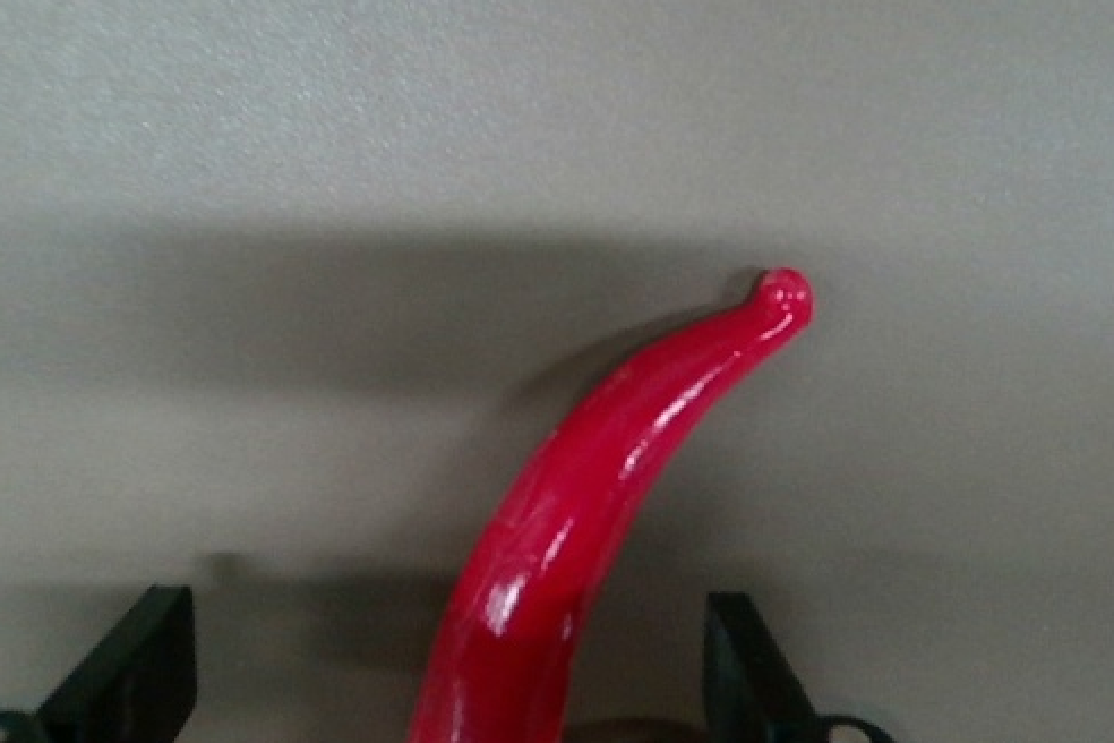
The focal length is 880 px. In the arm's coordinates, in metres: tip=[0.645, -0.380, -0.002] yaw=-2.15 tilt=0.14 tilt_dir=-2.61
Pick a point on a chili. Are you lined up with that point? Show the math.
Chili: pixel (569, 540)
Spot straight below the gripper: (452, 609)
Offset right in the picture ≈ 0.020 m
Offset up in the picture ≈ 0.019 m
Picture right, in the arm's axes = (cos(yaw), sin(yaw)) = (cos(-2.15), sin(-2.15)) = (-0.547, -0.837)
Picture up, in the arm's axes = (-sin(yaw), cos(yaw)) = (0.837, -0.547)
Move = offset right × picture right + offset up × picture up = 0.020 × (-0.547, -0.837) + 0.019 × (0.837, -0.547) = (0.005, -0.027) m
New position = tip + move = (0.645, -0.380) + (0.005, -0.027) = (0.650, -0.407) m
Distance to move = √(0.005² + (-0.027)²) = 0.027 m
Lined up (within 0.02 m)? 0.027 ≥ 0.02, so no
